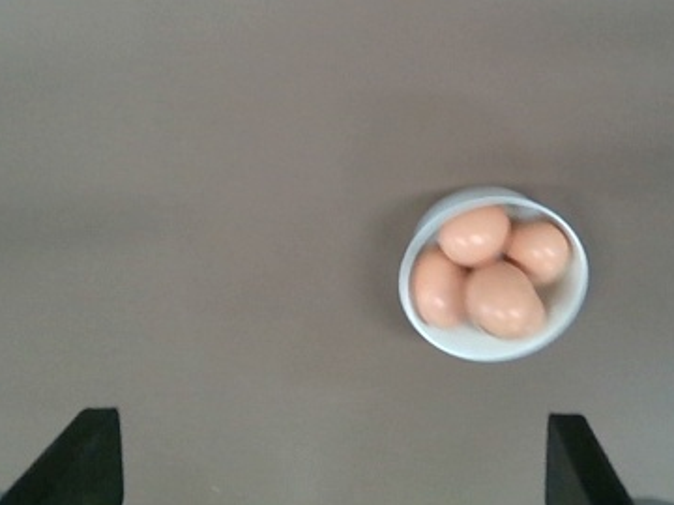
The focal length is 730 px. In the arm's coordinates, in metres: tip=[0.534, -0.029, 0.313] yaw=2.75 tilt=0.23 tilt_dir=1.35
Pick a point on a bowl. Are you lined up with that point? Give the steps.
Bowl: at (465, 341)
Going straight down, the gripper lands at: (344, 93)
Error right in the picture ≈ 0.076 m
Error up in the picture ≈ -0.165 m
Picture right, in the arm's axes = (cos(yaw), sin(yaw)) = (cos(2.75), sin(2.75)) = (-0.924, 0.382)
Picture up, in the arm's axes = (-sin(yaw), cos(yaw)) = (-0.382, -0.924)
Move = error right · picture right + error up · picture up = 0.076 · (-0.924, 0.382) + (-0.165) · (-0.382, -0.924) = (-0.007, 0.181) m
Target = tip + move = (0.534, -0.029) + (-0.007, 0.181) = (0.527, 0.152) m
Distance to move = √((-0.007)² + 0.181²) = 0.181 m
Lined up (within 0.02 m)? 0.181 ≥ 0.02, so no
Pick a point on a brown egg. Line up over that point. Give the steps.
Brown egg: at (506, 307)
Going straight down, the gripper lands at: (344, 93)
Error right in the picture ≈ 0.093 m
Error up in the picture ≈ -0.116 m
Picture right, in the arm's axes = (cos(yaw), sin(yaw)) = (cos(2.75), sin(2.75)) = (-0.924, 0.382)
Picture up, in the arm's axes = (-sin(yaw), cos(yaw)) = (-0.382, -0.924)
Move = error right · picture right + error up · picture up = 0.093 · (-0.924, 0.382) + (-0.116) · (-0.382, -0.924) = (-0.042, 0.143) m
Target = tip + move = (0.534, -0.029) + (-0.042, 0.143) = (0.492, 0.114) m
Distance to move = √((-0.042)² + 0.143²) = 0.149 m
Lined up already (within 0.02 m)? 0.149 ≥ 0.02, so no
